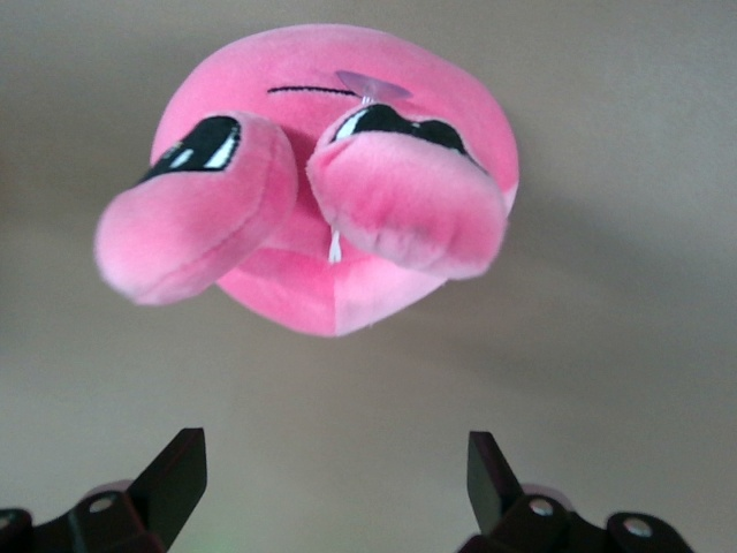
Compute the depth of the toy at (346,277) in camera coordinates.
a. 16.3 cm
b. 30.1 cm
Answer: a
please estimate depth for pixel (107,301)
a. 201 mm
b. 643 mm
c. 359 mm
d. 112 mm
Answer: c
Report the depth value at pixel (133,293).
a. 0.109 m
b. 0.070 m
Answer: a
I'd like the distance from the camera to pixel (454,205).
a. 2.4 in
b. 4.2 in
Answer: b
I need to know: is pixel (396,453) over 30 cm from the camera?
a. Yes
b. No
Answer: a
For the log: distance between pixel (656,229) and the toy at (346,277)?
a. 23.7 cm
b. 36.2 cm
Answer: a
